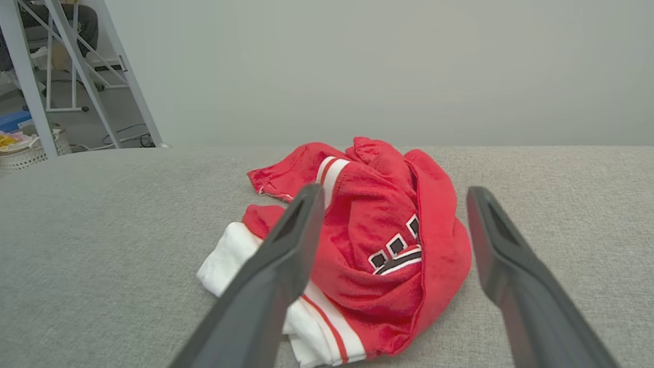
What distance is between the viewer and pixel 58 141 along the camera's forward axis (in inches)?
57.18

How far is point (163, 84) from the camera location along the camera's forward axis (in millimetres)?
828

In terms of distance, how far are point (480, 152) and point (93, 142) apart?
187.8 centimetres

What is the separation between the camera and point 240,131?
83.1cm

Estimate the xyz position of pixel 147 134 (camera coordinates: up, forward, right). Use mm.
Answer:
(232, 1786, -826)

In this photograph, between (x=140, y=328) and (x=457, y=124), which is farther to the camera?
(x=457, y=124)

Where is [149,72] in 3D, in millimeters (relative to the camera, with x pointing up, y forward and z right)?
(243, 823, -381)

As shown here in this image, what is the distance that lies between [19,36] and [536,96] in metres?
1.370

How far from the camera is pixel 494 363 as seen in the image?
200 mm

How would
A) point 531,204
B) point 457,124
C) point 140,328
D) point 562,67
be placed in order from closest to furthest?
point 140,328 → point 531,204 → point 562,67 → point 457,124

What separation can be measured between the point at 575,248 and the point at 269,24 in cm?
61.6

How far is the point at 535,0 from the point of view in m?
0.497

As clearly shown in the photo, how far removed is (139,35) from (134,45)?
0.030 m

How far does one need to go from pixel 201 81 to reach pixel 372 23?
39.6 centimetres

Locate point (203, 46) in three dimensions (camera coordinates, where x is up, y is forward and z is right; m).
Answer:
(0.275, 0.740, -0.244)

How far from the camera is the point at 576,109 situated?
0.563 metres

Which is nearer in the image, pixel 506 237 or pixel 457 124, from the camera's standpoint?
pixel 506 237

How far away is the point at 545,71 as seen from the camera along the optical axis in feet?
1.797

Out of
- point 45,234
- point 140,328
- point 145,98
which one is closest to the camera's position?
point 140,328

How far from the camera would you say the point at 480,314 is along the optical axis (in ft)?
0.744

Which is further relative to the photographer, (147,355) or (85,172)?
(85,172)

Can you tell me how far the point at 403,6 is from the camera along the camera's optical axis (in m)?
0.569

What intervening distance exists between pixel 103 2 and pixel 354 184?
2.592ft
